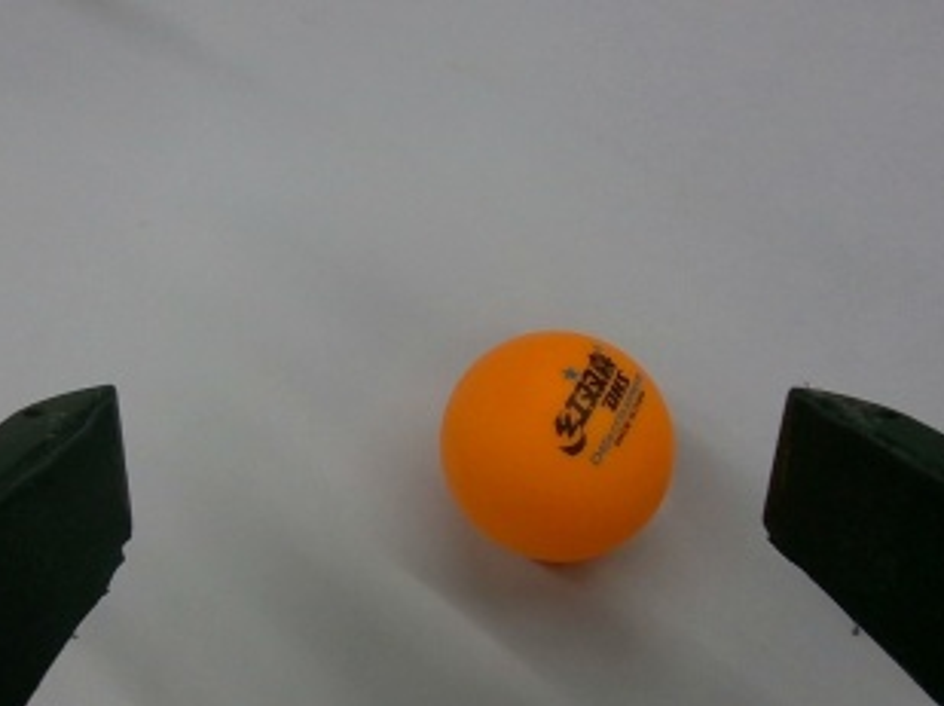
[request] Measured side to side, is the orange ball larger than 7 centimeters? Reply YES or NO.
[reply] NO.
